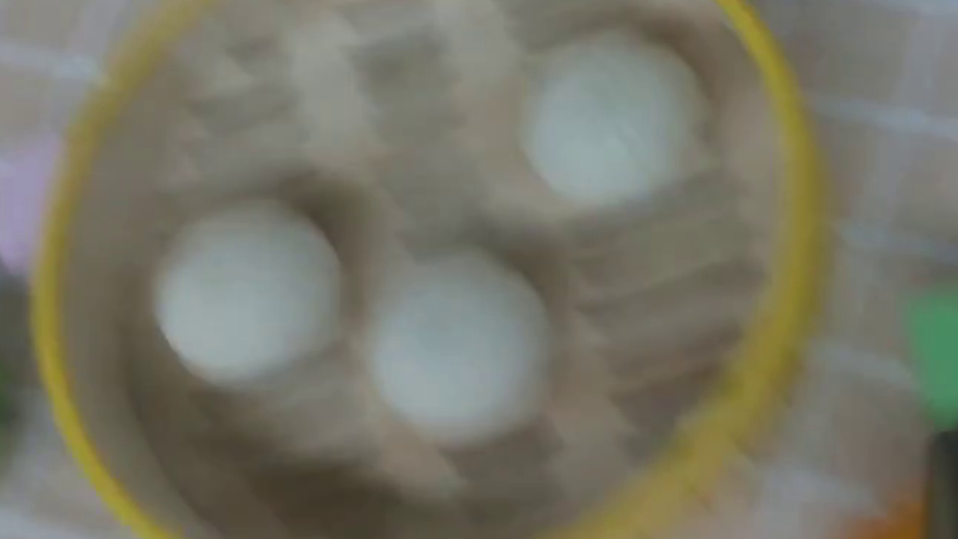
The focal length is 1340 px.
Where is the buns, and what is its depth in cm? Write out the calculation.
Position in the image: (610, 115)
Edges: (526, 118), (703, 118)
Size in the image = 703 - 526 = 177 px
Physical size ≈ 5.2 cm
Depth = focal length × physical size / size in the image = 1340 × 5.2 / 177 = 39.4 cm
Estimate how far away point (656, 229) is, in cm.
37.8
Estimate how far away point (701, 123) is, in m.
0.368
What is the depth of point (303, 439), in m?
0.399
